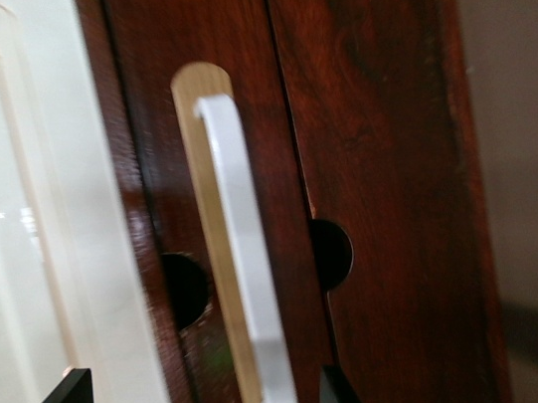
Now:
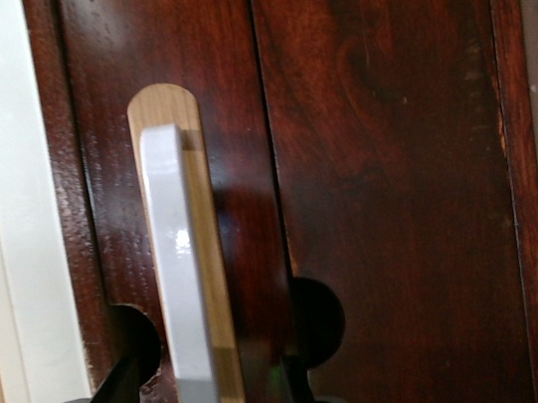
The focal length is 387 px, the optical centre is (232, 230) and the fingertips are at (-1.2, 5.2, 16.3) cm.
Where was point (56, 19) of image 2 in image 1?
[101, 6]
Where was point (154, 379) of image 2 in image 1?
[204, 315]
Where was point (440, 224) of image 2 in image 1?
[414, 172]
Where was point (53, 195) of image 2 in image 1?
[108, 161]
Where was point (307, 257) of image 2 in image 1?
[322, 202]
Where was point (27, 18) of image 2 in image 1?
[77, 2]
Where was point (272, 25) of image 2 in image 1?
[285, 17]
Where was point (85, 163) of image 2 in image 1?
[135, 132]
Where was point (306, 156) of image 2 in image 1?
[317, 122]
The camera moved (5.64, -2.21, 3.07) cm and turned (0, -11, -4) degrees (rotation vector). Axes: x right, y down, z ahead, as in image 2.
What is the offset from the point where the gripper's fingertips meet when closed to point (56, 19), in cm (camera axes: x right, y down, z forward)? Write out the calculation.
In image 1: (101, 6)
Lens distortion: small
With the camera's turn undone = (101, 6) rotated by (0, 11, 4) degrees = (195, 9)
Disparity in x = 195 - 56 = 139 px
Pixels from centre = 195 - 232 = -37 px
Depth = (focal length * move right - pixels from centre * move ahead) / disparity = (387 * 5.64 - (-37) * 3.07) / 139 = (2182.68 - (-113.59)) / 139 = 2296.27 / 139 = 16.5 cm
Right of the camera = (x - centre x) * depth / focal length = (56 - 232) * 16.5 / 387 = -7.5 cm
Down from the camera = (y - centre y) * depth / focal length = (19 - 230) * 16.5 / 387 = -9.0 cm
Offset = (right, down, depth) - fingertips = (-7.5, -9.0, 16.5) - (-1.2, 5.2, 16.3) = (-6.3, -14.2, 0.2) cm
Between the fingers? no
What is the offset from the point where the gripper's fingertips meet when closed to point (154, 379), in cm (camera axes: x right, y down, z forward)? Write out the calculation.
In image 1: (204, 315)
Lens distortion: small
With the camera's turn undone = (204, 315) rotated by (0, 11, 4) degrees = (273, 316)
Disparity in x = 273 - 154 = 119 px
Pixels from centre = 273 - 232 = 41 px
Depth = (focal length * move right - pixels from centre * move ahead) / disparity = (387 * 5.64 - 41 * 3.07) / 119 = (2182.68 - 125.87) / 119 = 2056.81 / 119 = 17.3 cm
Right of the camera = (x - centre x) * depth / focal length = (154 - 232) * 17.3 / 387 = -3.5 cm
Down from the camera = (y - centre y) * depth / focal length = (379 - 230) * 17.3 / 387 = 6.7 cm
Offset = (right, down, depth) - fingertips = (-3.5, 6.7, 17.3) - (-1.2, 5.2, 16.3) = (-2.3, 1.5, 1.0) cm
Between the fingers? maybe
